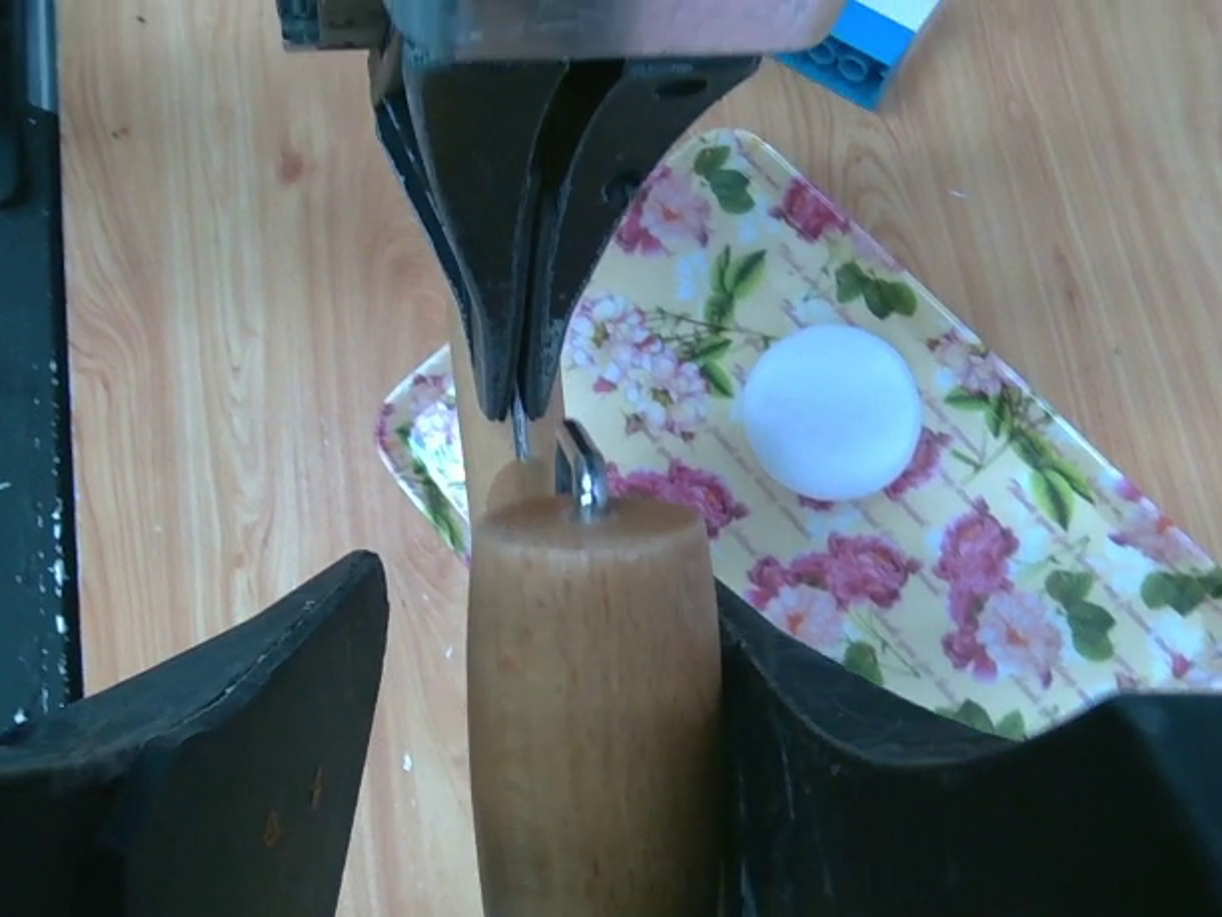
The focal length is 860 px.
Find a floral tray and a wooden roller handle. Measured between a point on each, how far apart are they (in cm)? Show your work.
Floral tray: pixel (1005, 588), depth ≈ 33.6 cm
Wooden roller handle: pixel (594, 630), depth ≈ 10.3 cm
Offset in the image plane ≈ 17.4 cm
Depth offset = 33.6 - 10.3 = 23.3 cm
Distance = sqrt(offset in the image plane^2 + depth offset^2) = sqrt(17.4^2 + 23.3^2) = 29.1 cm
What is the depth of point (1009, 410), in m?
0.344
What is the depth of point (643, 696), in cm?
10.3
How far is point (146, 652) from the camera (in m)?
0.365
